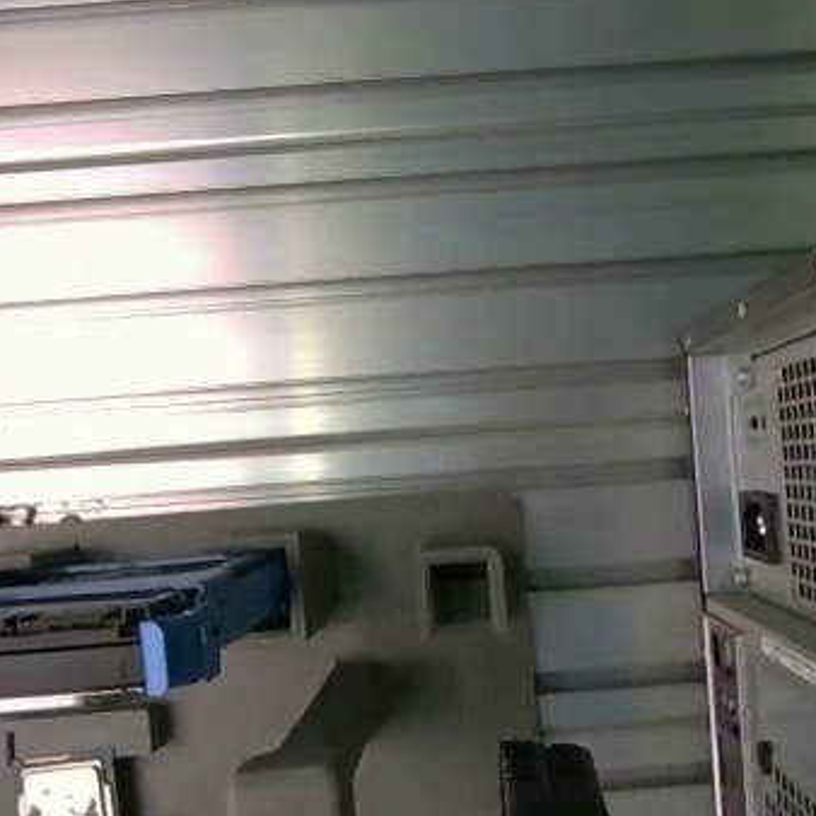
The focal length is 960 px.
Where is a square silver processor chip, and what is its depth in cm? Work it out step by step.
Pixel: (68, 814)
Edges: (20, 813), (114, 802)
Apparent span = sqrt((114 - 20)**2 + (813 - 802)**2) = 95 px
Real span ~ 3.4 cm
Distance from the camera = focal length * real span / apparent span = 960 * 3.4 / 95 = 34.4 cm
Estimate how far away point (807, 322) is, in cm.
26.4
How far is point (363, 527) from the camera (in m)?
0.368
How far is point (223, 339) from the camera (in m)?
0.377
